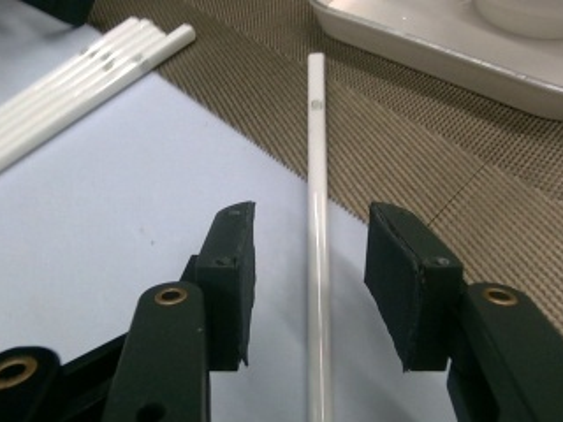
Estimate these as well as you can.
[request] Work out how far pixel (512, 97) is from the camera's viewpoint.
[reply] approximately 0.146 m
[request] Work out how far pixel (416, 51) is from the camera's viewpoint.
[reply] approximately 0.157 m
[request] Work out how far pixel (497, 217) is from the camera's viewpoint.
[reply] approximately 0.128 m
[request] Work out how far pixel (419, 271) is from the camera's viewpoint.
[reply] approximately 0.069 m
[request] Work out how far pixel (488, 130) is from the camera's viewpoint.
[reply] approximately 0.148 m
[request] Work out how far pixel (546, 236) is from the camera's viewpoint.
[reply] approximately 0.123 m
